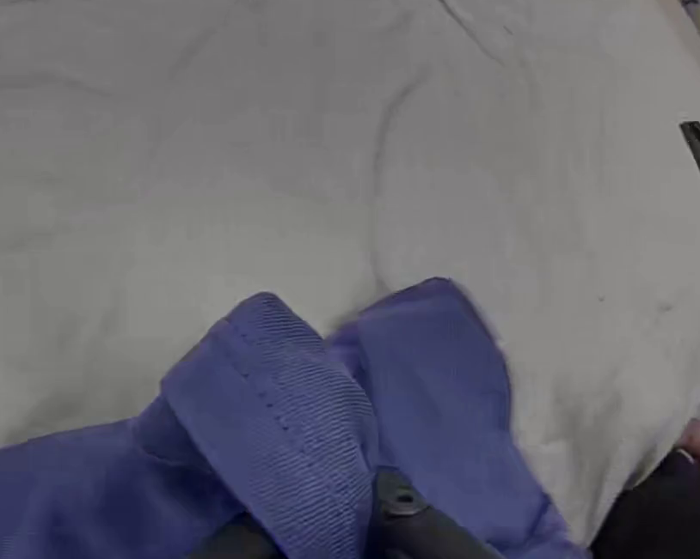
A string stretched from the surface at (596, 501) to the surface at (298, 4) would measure 0.360 m.
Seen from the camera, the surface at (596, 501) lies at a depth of 0.268 m.
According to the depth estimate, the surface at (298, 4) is 0.259 m from the camera.
